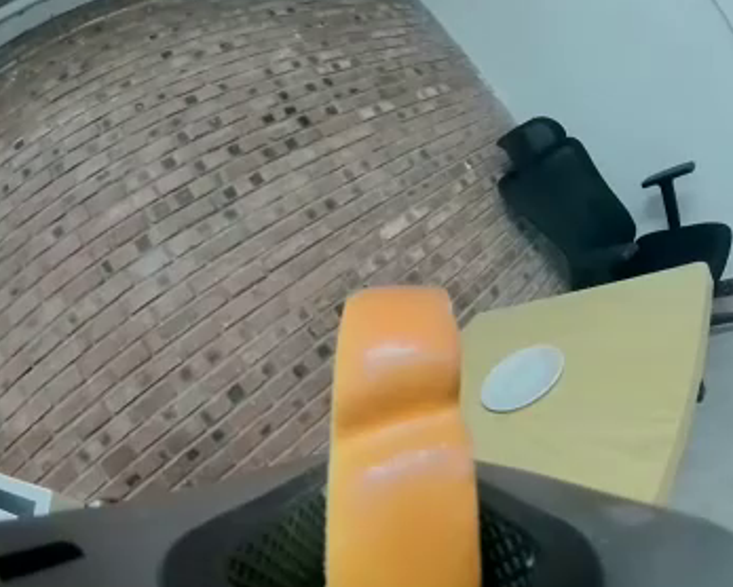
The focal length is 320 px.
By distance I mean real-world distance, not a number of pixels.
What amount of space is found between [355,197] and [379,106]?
43.4 centimetres

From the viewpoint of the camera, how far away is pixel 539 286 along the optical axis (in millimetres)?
1314

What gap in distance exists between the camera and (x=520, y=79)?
131.1 cm

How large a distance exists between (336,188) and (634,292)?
875mm

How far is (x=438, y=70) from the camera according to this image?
1325 millimetres

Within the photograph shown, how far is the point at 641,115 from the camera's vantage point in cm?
98.1

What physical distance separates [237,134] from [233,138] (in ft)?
0.07

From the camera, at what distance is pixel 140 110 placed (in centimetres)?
82.8

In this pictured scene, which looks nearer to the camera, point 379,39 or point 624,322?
point 624,322

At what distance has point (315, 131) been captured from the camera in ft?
3.40

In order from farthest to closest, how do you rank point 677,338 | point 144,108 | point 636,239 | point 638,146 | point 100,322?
1. point 636,239
2. point 638,146
3. point 144,108
4. point 100,322
5. point 677,338

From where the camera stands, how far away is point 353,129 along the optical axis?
109.3cm

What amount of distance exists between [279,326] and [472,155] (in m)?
1.07

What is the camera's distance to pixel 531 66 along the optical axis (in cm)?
123.2

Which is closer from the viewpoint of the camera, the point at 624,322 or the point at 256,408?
the point at 624,322

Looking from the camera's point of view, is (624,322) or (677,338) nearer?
(677,338)

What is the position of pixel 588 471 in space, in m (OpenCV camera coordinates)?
(0.237, 0.191, 0.269)

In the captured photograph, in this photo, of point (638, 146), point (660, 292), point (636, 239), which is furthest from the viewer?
point (636, 239)

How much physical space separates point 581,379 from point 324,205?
2.795 ft

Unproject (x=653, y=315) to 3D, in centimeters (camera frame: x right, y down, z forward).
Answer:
(44.2, 3.1, 38.6)

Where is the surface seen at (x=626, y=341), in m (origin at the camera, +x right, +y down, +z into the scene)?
(0.387, 0.069, 0.390)

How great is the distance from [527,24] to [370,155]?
103.1 centimetres

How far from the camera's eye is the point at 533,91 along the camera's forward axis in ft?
4.26
